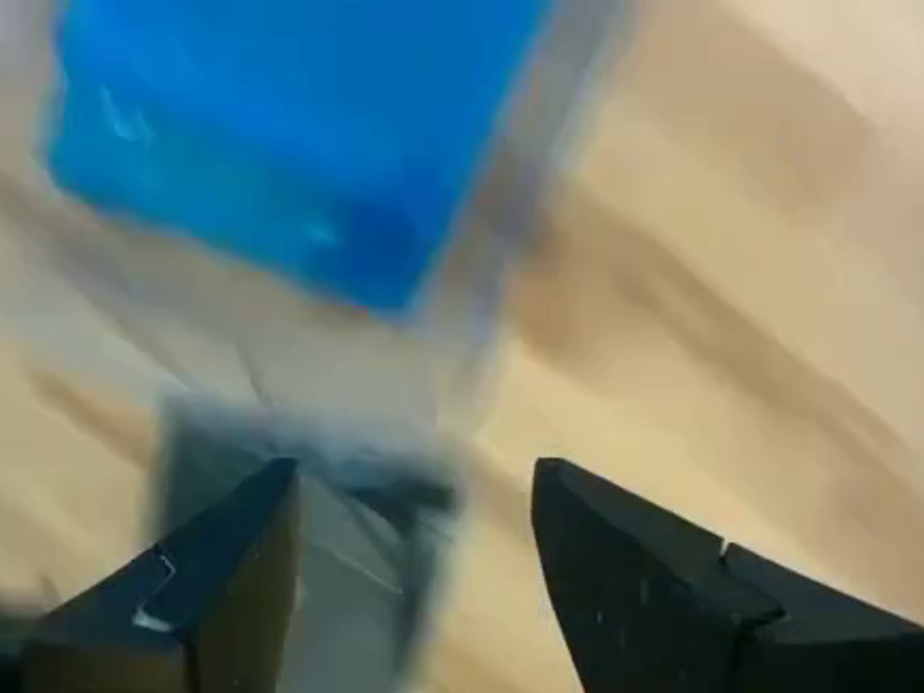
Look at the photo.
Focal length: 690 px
three-part end effector move to the blue cases at pixel column 295, row 128 (inches; count right and up and forward as positive) ... (-1, +2, +5)
